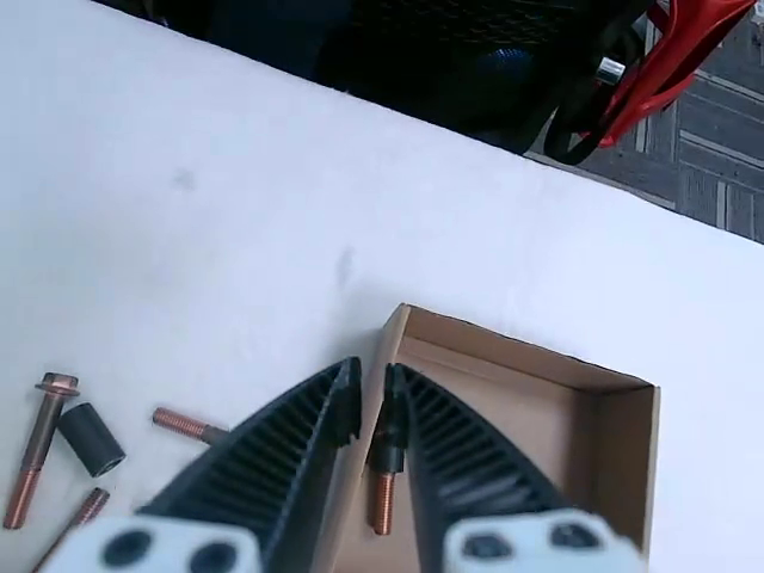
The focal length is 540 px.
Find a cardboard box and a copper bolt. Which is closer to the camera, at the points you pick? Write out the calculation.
Cardboard box: pixel (581, 418), depth ≈ 32.4 cm
Copper bolt: pixel (60, 387), depth ≈ 26.5 cm
Comparison: 26.5 < 32.4
Closer to the camera: copper bolt
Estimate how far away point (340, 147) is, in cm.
34.3
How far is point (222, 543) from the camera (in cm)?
7.4
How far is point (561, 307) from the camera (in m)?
0.345
